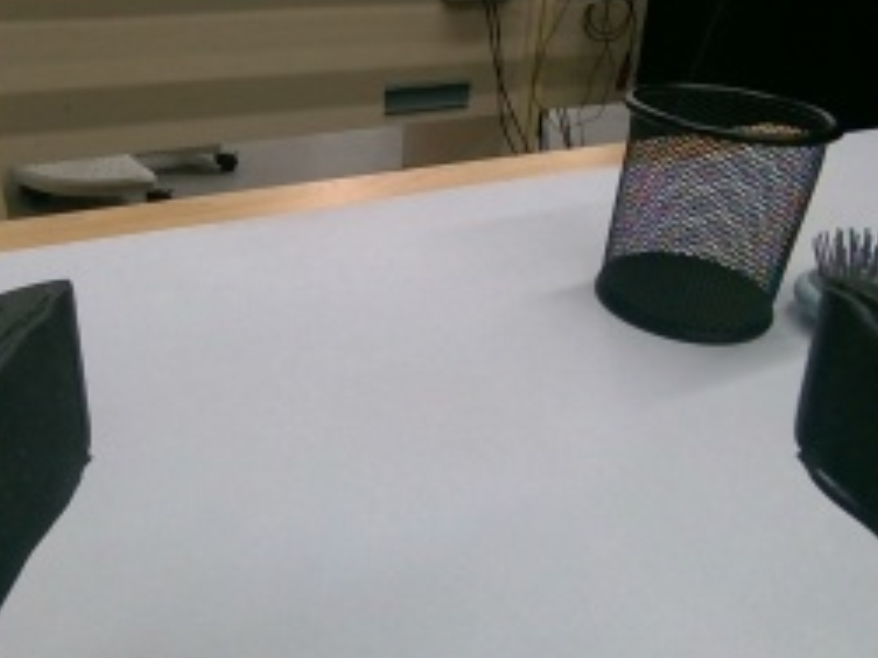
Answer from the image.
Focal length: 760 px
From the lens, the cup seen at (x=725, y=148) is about 303 mm away.
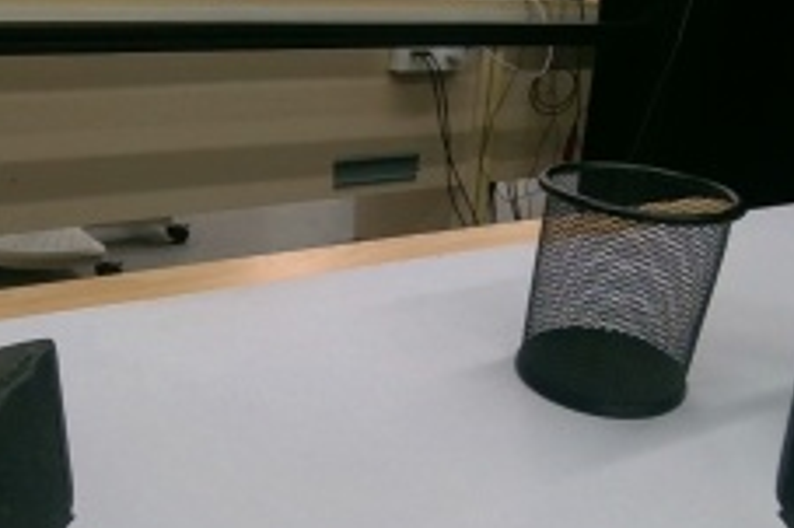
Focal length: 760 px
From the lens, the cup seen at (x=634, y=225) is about 309 mm away.
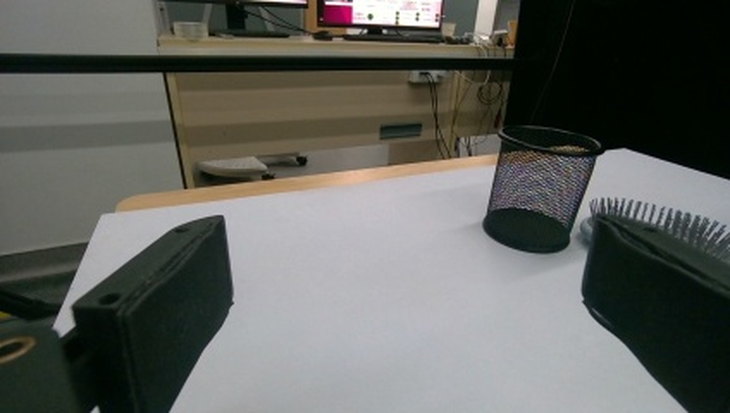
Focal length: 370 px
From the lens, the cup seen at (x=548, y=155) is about 303 mm away.
